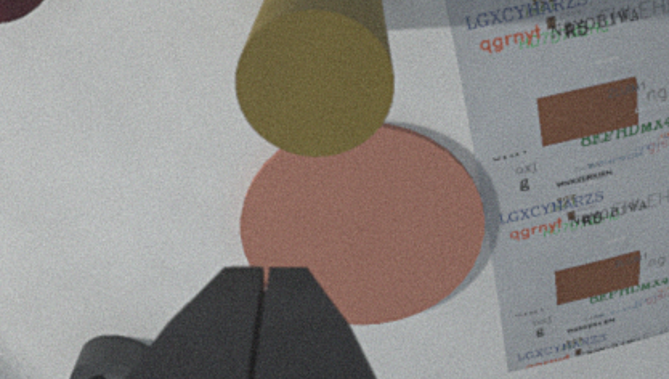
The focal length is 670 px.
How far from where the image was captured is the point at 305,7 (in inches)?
5.47

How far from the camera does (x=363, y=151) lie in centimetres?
24.9

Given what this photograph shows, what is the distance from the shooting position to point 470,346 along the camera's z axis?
308 mm

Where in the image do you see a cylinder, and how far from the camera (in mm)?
[318,52], 142 mm

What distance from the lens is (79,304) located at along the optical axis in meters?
0.30

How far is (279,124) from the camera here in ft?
0.50

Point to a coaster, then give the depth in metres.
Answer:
(369, 224), 0.266 metres
